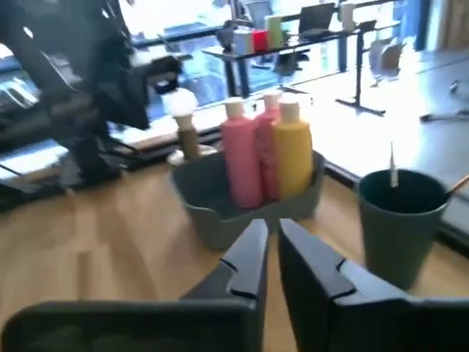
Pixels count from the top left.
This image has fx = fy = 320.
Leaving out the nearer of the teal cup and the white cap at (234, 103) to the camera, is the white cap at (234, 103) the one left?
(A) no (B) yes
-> (B) yes
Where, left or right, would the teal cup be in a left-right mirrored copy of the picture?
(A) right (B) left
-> (B) left
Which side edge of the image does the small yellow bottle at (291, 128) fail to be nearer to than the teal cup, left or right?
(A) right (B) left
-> (A) right
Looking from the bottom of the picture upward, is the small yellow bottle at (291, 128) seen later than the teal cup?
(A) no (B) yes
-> (B) yes
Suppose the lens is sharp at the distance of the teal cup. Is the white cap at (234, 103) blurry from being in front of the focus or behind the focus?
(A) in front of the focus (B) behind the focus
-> (B) behind the focus
